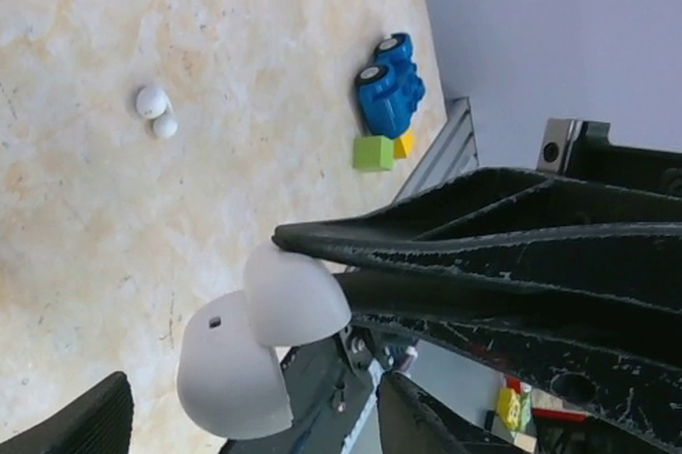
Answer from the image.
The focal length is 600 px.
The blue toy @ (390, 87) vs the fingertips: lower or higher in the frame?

The blue toy @ (390, 87) is higher in the frame.

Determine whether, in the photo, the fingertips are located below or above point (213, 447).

In the photo, the fingertips are above point (213, 447).

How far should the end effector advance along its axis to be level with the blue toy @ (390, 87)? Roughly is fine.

38 cm or so.

